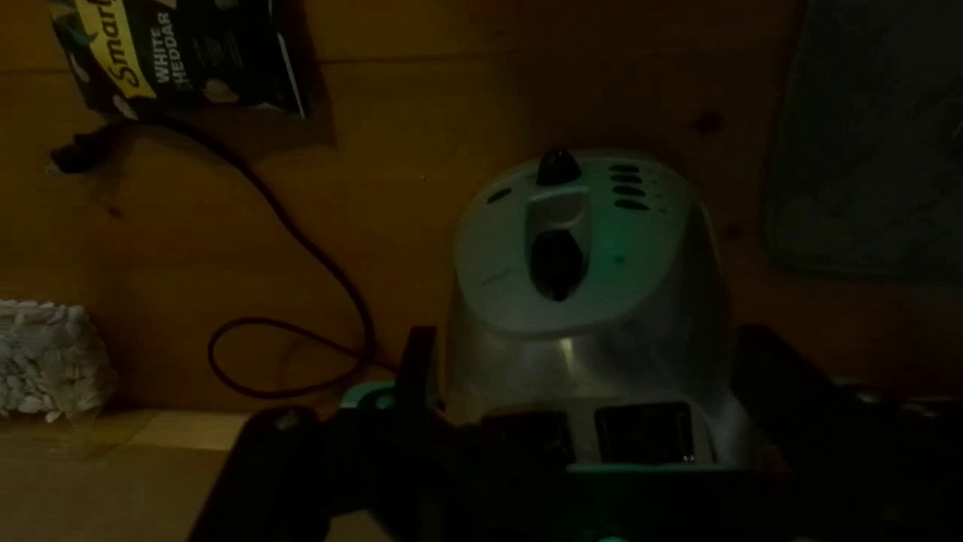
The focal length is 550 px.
How wide is the black lever @ 557,264, for grasping purposes, in inches?
I'd say 0.9 inches.
How far into the scene is the toaster @ 496,279, counting from the camera, in inches?
About 9.7 inches from the camera.
Between the black dial @ 557,169 and the black lever @ 557,264, how far is it, in inches?
That's roughly 3.5 inches.
